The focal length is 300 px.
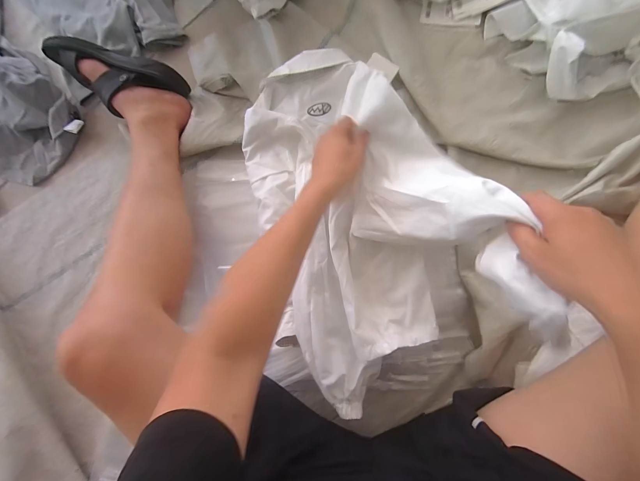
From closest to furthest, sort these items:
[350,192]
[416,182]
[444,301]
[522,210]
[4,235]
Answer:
1. [522,210]
2. [416,182]
3. [350,192]
4. [444,301]
5. [4,235]

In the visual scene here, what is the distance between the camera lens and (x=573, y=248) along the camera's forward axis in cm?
30.1

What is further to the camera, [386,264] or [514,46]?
[514,46]

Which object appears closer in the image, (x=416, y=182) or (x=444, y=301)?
(x=416, y=182)

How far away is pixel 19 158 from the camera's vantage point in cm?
69.7

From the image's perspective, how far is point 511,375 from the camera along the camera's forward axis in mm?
525

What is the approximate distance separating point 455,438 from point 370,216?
0.347m

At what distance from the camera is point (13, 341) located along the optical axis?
2.142 ft

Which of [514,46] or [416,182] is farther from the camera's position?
[514,46]

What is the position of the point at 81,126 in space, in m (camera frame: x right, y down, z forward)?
(-0.543, -0.260, 0.675)

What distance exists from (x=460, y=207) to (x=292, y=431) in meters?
0.391

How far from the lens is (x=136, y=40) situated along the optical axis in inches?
26.77

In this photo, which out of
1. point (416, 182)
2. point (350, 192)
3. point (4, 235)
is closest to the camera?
point (416, 182)

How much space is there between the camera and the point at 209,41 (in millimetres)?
661

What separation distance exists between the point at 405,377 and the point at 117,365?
0.473m

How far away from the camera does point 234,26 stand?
0.673 m

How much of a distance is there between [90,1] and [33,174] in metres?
0.430

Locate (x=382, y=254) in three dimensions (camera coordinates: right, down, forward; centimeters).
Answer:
(10.8, 2.5, 51.7)

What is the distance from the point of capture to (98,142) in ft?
2.222

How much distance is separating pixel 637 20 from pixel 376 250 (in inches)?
24.69

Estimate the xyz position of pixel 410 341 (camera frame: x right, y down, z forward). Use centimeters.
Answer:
(14.3, 15.9, 46.7)

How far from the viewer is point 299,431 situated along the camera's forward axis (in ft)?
1.425

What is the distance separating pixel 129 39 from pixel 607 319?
0.968 meters
